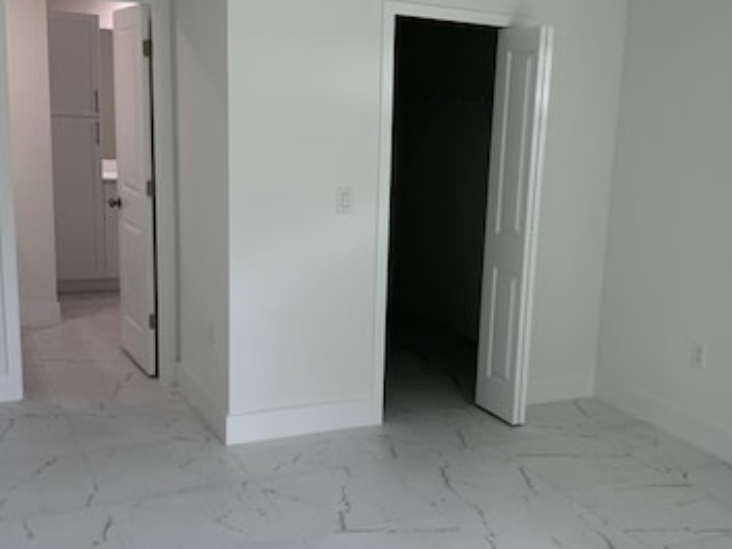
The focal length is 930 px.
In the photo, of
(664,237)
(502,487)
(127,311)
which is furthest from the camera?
(127,311)

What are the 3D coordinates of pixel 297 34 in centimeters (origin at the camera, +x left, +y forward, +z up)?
(29, 415, 105)

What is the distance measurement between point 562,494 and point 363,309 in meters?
1.32

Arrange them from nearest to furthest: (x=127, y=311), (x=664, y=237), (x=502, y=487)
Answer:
1. (x=502, y=487)
2. (x=664, y=237)
3. (x=127, y=311)

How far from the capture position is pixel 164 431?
452cm

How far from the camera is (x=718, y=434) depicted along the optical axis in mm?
4315

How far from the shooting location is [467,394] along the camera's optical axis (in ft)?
17.0

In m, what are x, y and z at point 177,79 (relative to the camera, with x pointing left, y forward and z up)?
(0.93, 4.82, 0.97)

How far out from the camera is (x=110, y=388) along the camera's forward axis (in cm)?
515

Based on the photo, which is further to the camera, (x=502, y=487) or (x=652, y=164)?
(x=652, y=164)

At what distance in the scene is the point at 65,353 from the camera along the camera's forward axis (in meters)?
5.82

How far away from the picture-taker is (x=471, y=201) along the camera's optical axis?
249 inches

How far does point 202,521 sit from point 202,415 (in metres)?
1.17

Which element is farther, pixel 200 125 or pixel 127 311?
pixel 127 311

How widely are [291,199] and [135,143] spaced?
4.34 ft

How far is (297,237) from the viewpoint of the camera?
4.33 m

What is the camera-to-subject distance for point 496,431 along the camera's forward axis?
4.62m

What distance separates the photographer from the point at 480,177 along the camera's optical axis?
6.21m

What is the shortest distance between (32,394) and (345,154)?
6.96 ft

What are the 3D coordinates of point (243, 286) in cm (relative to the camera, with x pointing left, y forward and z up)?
(54, 425, -6)

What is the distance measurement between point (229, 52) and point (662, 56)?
2148mm

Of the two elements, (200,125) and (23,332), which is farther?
(23,332)

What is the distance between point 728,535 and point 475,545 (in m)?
1.02
